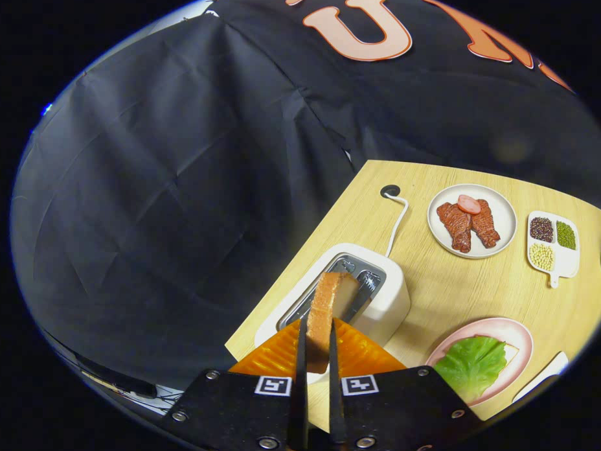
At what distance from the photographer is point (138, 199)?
58.8 centimetres

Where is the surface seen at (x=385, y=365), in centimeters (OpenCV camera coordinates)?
(3.8, 7.5, 7.3)

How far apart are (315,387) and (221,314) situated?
0.688 meters

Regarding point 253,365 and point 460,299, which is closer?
point 253,365

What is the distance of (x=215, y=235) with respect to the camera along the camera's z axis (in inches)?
31.66

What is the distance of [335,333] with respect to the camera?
113 millimetres

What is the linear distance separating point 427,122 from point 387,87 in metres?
0.193

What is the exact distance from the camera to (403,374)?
2.23 inches

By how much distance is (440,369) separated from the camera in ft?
0.635

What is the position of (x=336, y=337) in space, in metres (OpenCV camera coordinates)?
(0.020, 0.075, 0.108)

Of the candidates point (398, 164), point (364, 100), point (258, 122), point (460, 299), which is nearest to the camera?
point (460, 299)

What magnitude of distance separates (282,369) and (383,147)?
101.1 centimetres

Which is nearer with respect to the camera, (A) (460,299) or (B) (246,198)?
(A) (460,299)

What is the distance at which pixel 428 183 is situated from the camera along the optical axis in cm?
49.1

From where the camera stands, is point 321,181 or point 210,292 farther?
point 321,181

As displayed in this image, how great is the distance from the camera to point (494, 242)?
27.4 centimetres

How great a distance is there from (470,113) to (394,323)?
25.62 inches

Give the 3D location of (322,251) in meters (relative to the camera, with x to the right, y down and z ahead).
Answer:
(0.055, 0.074, 0.535)

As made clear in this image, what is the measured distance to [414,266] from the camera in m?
0.368

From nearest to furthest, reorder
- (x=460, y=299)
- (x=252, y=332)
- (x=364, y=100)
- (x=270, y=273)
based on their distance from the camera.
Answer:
(x=460, y=299) → (x=252, y=332) → (x=364, y=100) → (x=270, y=273)

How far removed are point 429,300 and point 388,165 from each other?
0.503m

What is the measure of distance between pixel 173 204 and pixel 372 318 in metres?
0.750

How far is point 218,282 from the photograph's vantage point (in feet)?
2.726
